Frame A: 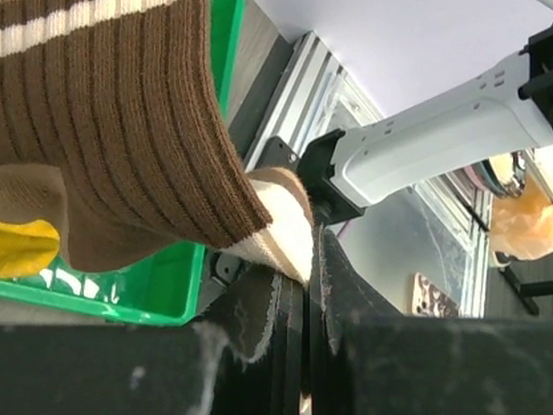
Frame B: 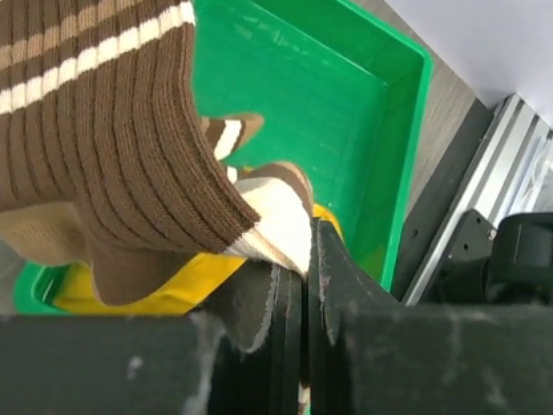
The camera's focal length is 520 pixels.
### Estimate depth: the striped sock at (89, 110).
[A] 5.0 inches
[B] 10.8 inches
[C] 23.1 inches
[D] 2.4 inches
[A]

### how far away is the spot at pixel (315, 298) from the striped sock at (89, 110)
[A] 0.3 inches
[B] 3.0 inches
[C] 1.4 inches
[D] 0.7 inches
[B]

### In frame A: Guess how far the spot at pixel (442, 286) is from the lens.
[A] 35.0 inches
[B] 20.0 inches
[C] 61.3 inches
[A]

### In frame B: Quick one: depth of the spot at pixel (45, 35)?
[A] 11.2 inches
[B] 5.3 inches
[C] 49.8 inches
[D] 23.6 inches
[B]

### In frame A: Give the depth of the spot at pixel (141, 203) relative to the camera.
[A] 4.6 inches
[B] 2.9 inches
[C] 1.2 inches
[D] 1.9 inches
[A]

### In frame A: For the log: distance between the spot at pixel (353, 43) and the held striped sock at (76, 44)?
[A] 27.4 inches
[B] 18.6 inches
[A]

